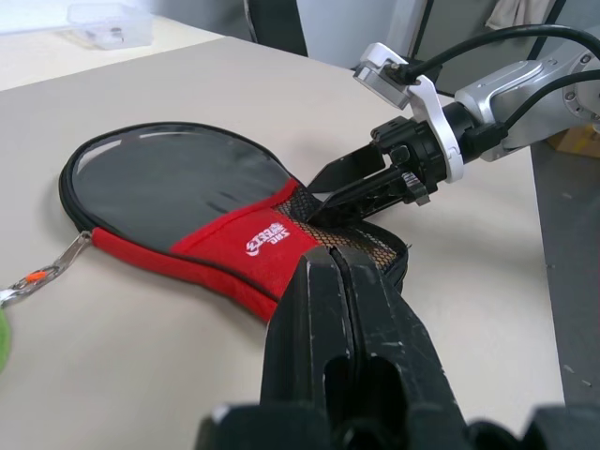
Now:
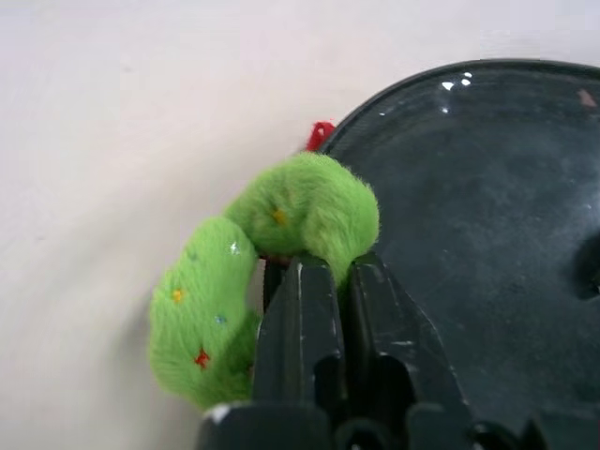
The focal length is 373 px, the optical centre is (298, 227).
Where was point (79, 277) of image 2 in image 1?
out of view
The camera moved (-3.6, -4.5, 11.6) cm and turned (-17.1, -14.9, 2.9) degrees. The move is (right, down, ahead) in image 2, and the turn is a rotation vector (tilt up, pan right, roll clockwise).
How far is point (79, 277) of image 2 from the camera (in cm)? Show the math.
Match in image 1: out of view, so can't triangulate
Estimated depth ≈ 15.0 cm
